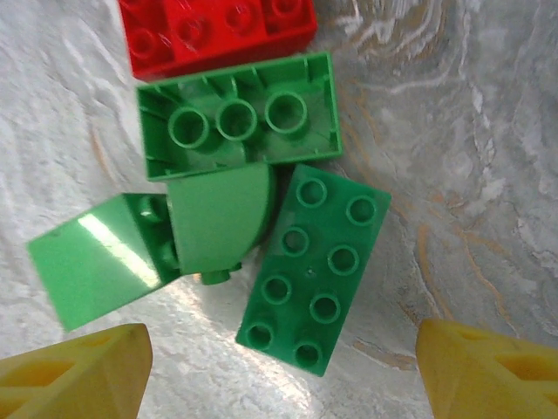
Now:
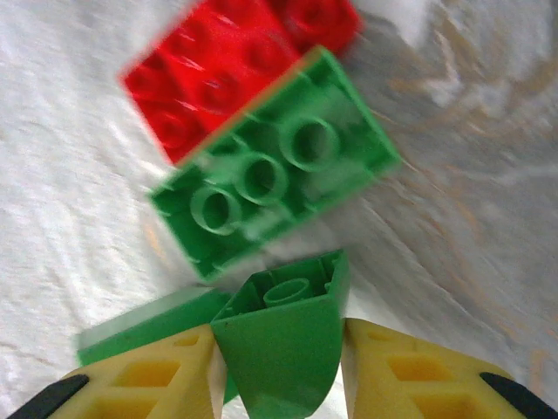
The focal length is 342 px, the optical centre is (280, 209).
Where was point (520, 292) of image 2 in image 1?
[409, 179]
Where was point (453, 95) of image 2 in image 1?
[357, 27]
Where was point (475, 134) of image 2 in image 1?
[373, 56]
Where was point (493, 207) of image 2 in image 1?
[387, 111]
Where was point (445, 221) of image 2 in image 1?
[353, 123]
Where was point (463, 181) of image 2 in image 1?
[365, 91]
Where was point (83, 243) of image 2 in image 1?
[22, 158]
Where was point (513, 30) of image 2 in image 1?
out of view
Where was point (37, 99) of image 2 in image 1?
out of view
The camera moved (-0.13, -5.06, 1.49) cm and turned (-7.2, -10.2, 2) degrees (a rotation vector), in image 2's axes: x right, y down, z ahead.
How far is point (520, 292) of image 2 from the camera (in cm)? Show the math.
Same point in image 1: (409, 179)
Lens distortion: small
Without the rotation = (409, 179) rotated by (7.2, 10.2, -2) degrees = (486, 124)
Shift in y = 124 - 292 = -168 px
Pixels from centre = 124 - 209 = -85 px
Depth = (focal length * move down - pixels from centre * move ahead) / shift = (342 * (-5.06) - (-85) * 1.49) / (-168) = (-1730.52 - (-126.65)) / (-168) = -1603.87 / (-168) = 9.5 cm
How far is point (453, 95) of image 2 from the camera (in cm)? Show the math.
Same point in image 1: (357, 27)
Lens distortion: small
Without the rotation = (357, 27) rotated by (7.2, 10.2, -2) degrees = (426, -50)
Shift in y = -50 - 95 = -145 px
Pixels from centre = -50 - 209 = -259 px
Depth = (focal length * move down - pixels from centre * move ahead) / shift = (342 * (-5.06) - (-259) * 1.49) / (-145) = (-1730.52 - (-385.91)) / (-145) = -1344.61 / (-145) = 9.3 cm
